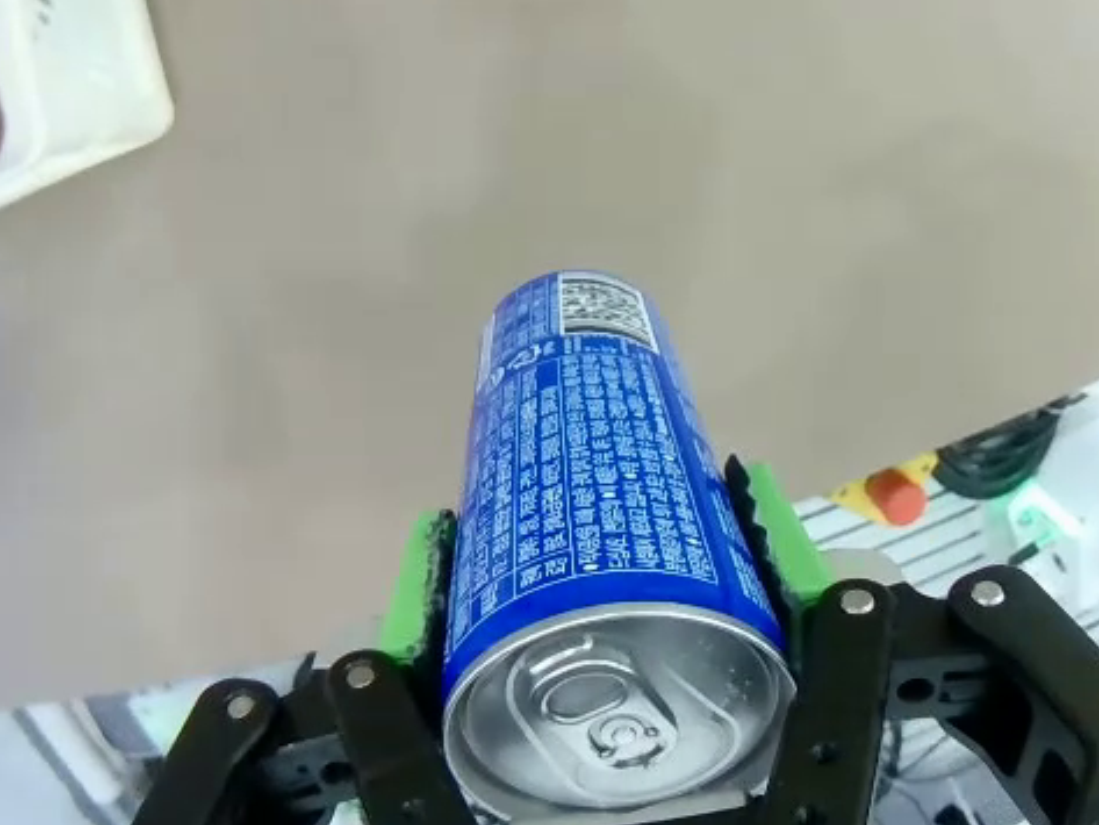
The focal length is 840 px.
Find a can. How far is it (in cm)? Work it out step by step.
Position in the image: (588, 489)
Endpoints: (454, 558), (739, 522)
Apparent size = √((739 - 454)² + (558 - 522)²) = 287 px
Real size ≈ 4.4 cm
Depth = focal length × real size / apparent size = 840 × 4.4 / 287 = 12.9 cm
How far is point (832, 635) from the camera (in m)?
0.098
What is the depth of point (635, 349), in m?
0.171
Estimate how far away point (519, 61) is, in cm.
45.3
